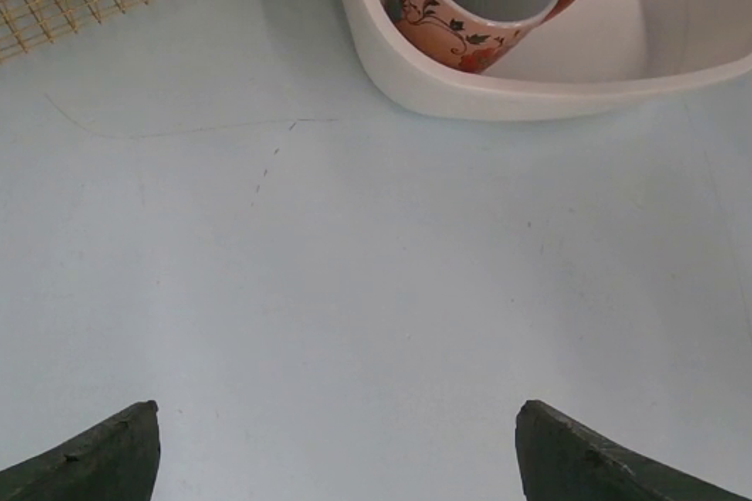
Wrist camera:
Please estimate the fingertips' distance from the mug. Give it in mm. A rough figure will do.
Around 232mm

